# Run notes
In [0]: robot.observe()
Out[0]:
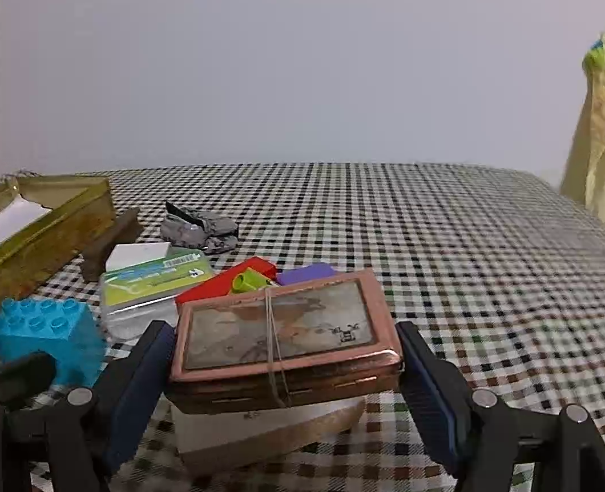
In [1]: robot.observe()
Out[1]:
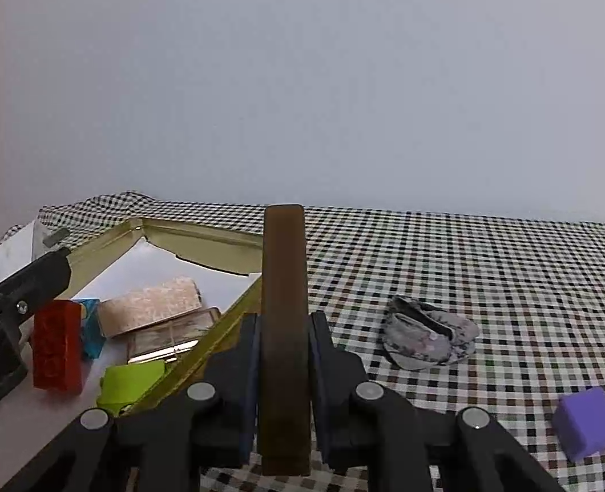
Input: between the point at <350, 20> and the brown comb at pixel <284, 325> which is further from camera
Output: the point at <350, 20>
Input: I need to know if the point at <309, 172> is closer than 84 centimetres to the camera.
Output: yes
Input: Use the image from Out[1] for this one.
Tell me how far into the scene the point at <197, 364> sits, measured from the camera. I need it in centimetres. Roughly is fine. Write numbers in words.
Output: eighteen centimetres
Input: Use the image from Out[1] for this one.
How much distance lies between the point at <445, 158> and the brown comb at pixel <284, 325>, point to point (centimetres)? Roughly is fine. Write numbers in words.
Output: forty-five centimetres
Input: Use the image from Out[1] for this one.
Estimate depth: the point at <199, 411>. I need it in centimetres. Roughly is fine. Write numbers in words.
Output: seven centimetres
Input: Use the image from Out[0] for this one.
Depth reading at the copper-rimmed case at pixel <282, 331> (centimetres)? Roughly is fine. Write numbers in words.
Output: eleven centimetres
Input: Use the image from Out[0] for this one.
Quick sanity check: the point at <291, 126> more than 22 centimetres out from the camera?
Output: yes
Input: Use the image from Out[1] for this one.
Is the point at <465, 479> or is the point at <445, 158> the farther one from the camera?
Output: the point at <445, 158>
